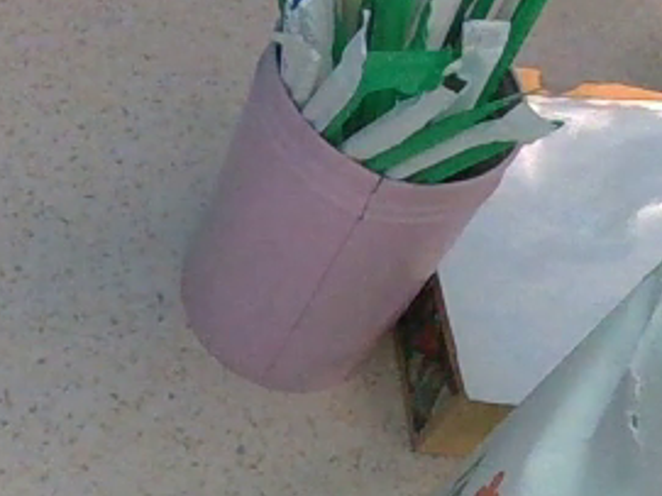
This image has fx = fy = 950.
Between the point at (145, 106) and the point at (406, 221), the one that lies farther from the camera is the point at (145, 106).
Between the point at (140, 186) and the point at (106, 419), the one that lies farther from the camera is the point at (140, 186).
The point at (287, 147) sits 33.8 centimeters from the camera.
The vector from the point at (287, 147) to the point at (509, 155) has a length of 8.1 centimeters.
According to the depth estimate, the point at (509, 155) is 35.1 centimeters from the camera.
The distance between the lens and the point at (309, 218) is 35.1 centimeters.
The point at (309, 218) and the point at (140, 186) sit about 16.4 centimeters from each other.
